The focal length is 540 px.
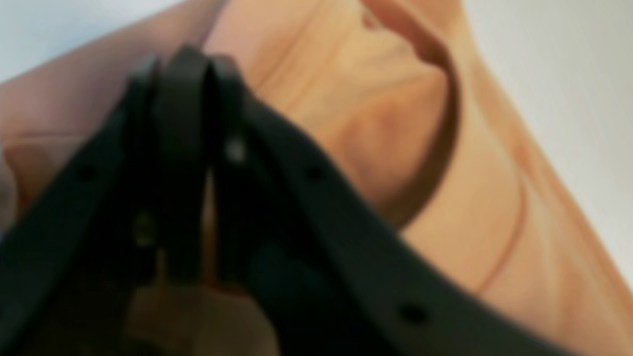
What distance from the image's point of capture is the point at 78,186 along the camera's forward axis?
7.7 cm

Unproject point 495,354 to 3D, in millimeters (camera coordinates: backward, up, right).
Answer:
(-60, -17, 17)

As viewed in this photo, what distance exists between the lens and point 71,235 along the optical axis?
68 mm

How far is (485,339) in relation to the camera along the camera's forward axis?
6.2cm

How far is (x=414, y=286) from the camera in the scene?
0.223 feet

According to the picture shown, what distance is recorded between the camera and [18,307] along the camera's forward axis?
57 mm

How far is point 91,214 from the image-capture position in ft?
0.236

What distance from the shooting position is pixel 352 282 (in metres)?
0.067

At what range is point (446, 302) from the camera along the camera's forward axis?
66 mm

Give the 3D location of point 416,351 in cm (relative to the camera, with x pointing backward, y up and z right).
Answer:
(-5.9, -1.7, 0.9)

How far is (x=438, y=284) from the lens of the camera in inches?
2.71
